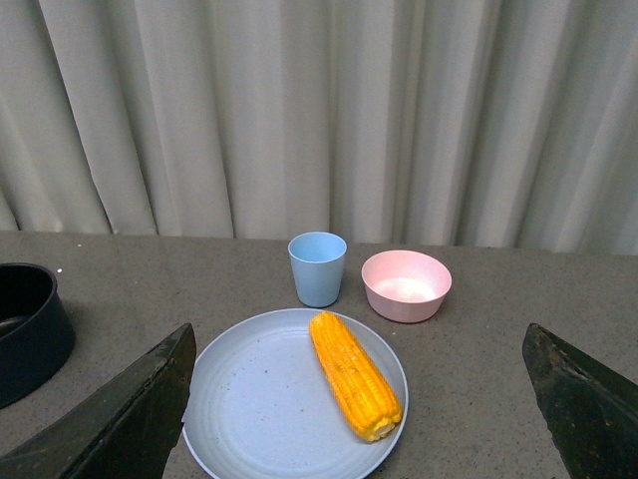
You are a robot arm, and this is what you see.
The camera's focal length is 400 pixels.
How far off is the corn at (354, 374) from the spot at (55, 408)? Answer in m.
Answer: 0.318
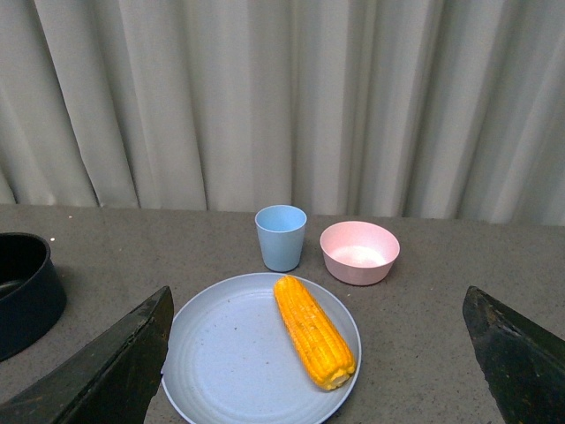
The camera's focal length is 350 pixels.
How far off is the corn at (313, 331) from the spot at (312, 233)? Answer in m.
Answer: 0.280
